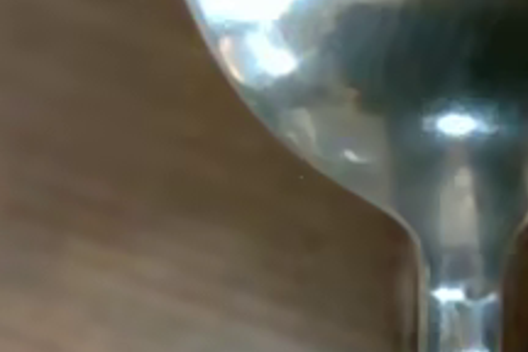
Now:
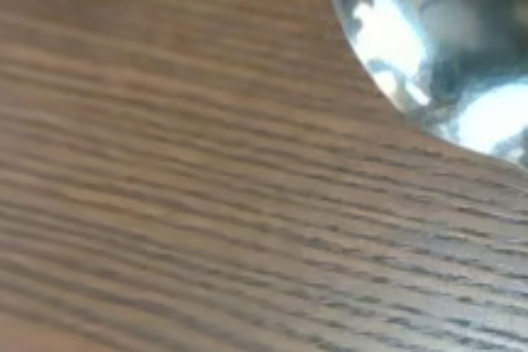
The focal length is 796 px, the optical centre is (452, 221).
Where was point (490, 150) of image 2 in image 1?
out of view
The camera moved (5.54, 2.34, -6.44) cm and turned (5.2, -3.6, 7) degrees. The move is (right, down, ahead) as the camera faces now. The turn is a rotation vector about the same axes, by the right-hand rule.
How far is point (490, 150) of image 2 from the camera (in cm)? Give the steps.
In image 1: out of view, so can't triangulate
Depth ≈ 13.9 cm
